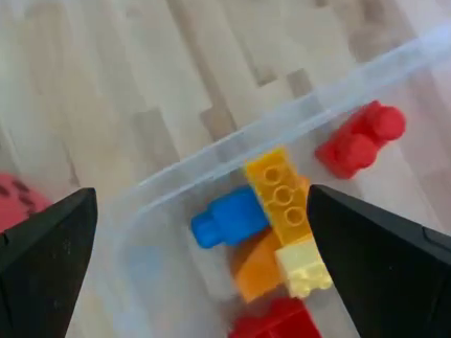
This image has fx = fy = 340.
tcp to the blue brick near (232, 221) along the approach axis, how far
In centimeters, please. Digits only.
12.4

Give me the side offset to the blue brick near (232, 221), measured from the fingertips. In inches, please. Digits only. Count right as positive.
+1.2

